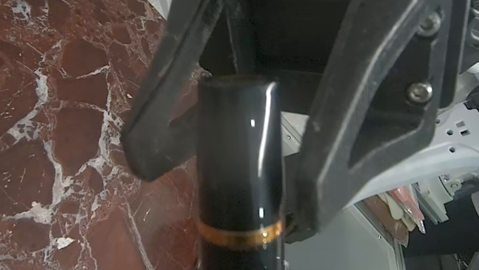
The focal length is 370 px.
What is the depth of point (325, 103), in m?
0.084
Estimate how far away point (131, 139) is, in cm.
9.5
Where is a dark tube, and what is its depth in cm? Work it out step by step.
Position in the image: (240, 121)
Opposite edges: (201, 248), (282, 246)
Apparent size = √((282 - 201)² + (248 - 246)²) = 81 px
Physical size ≈ 1.7 cm
Depth = focal length · physical size / apparent size = 370 · 1.7 / 81 = 7.8 cm
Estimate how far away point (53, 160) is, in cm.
37.9
